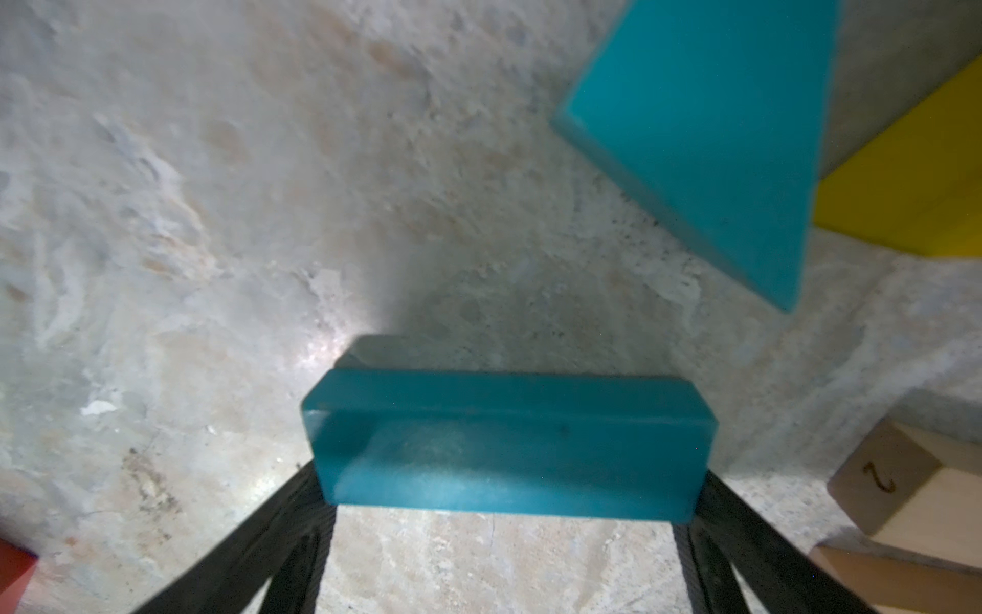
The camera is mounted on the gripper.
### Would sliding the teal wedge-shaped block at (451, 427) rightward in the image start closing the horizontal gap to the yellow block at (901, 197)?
Yes.

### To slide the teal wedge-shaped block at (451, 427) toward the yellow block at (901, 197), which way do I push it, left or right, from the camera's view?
Right.

